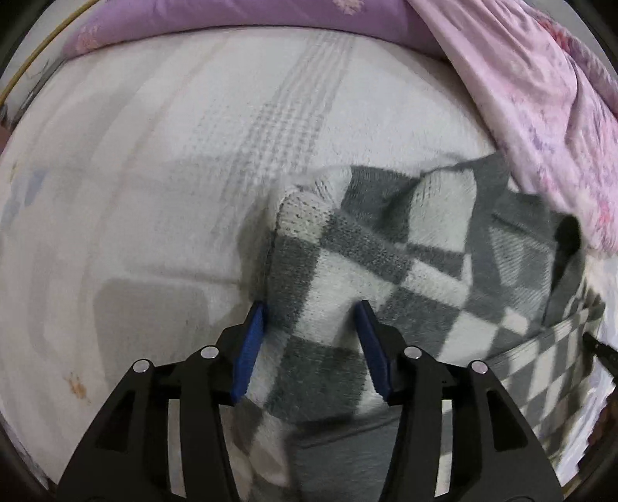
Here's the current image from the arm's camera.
closest to lens, the bed at (162, 162) or the grey-and-white checked sweater at (390, 270): grey-and-white checked sweater
estimated depth of pixel (196, 139) (cm): 14.4
range to pixel (361, 148) (cm): 14.8
lens-to-pixel (447, 148) distance (cm): 15.3
pixel (151, 149) camera distance (cm): 14.2
estimated depth of pixel (472, 261) (cm): 13.8
